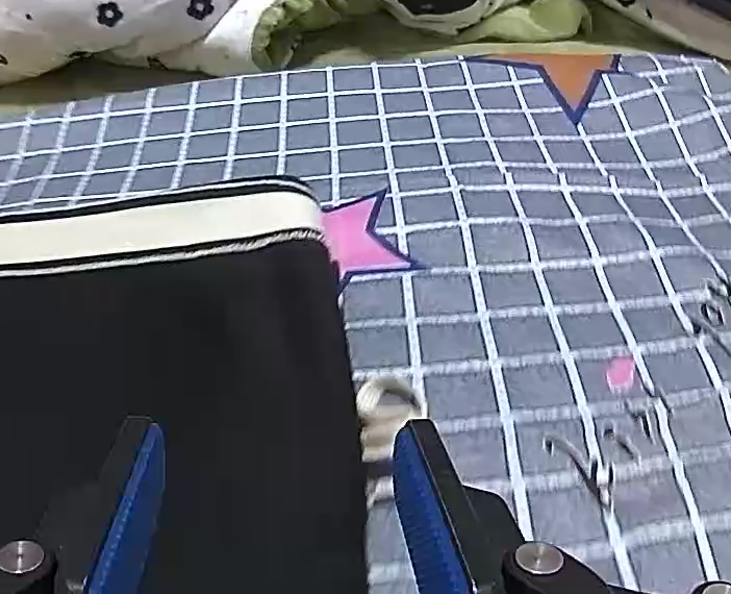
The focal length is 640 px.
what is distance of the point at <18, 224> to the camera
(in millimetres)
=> approximately 350 millimeters
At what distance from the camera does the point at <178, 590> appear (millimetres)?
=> approximately 222 millimeters
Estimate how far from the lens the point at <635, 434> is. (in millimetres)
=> approximately 308 millimeters
